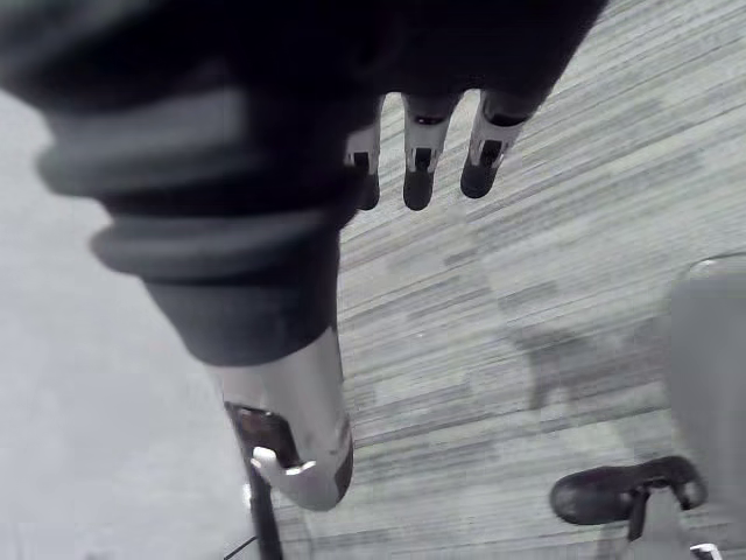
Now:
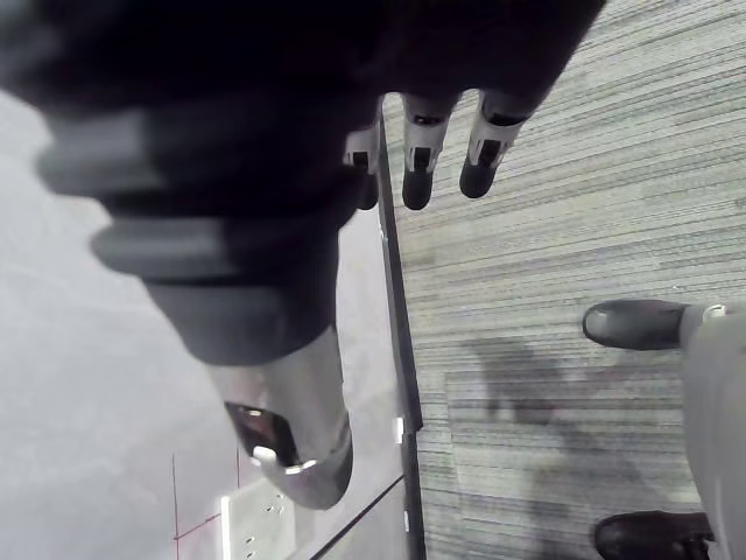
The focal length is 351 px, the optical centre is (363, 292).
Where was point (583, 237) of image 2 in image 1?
[368, 295]
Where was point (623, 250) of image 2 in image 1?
[395, 302]
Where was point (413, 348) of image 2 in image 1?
hidden
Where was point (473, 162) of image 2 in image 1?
on the gripper
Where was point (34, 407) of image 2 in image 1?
out of view
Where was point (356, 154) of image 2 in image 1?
on the gripper
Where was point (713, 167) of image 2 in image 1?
[447, 225]
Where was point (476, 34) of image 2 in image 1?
on the gripper
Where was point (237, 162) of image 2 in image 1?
on the gripper
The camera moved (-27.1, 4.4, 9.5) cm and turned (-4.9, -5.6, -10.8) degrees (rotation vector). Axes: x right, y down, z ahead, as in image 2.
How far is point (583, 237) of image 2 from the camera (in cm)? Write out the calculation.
In image 1: (368, 295)
Lens distortion: small
With the camera's turn undone = (368, 295) rotated by (4.9, 5.6, 10.8) degrees = (405, 269)
Shift in x = 405 - 583 = -178 px
Pixels from centre = 405 - 363 = 42 px
Depth = (focal length · move right - pixels from centre · move ahead) / shift = (351 · (-27.1) - 42 · 9.5) / (-178) = (-9512.1 - 399) / (-178) = -9911.1 / (-178) = 55.7 cm
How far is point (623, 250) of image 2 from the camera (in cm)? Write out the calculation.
In image 1: (395, 302)
Lens distortion: small
With the camera's turn undone = (395, 302) rotated by (4.9, 5.6, 10.8) degrees = (430, 281)
Shift in x = 430 - 623 = -193 px
Pixels from centre = 430 - 363 = 67 px
Depth = (focal length · move right - pixels from centre · move ahead) / shift = (351 · (-27.1) - 67 · 9.5) / (-193) = (-9512.1 - 636.5) / (-193) = -10148.6 / (-193) = 52.6 cm
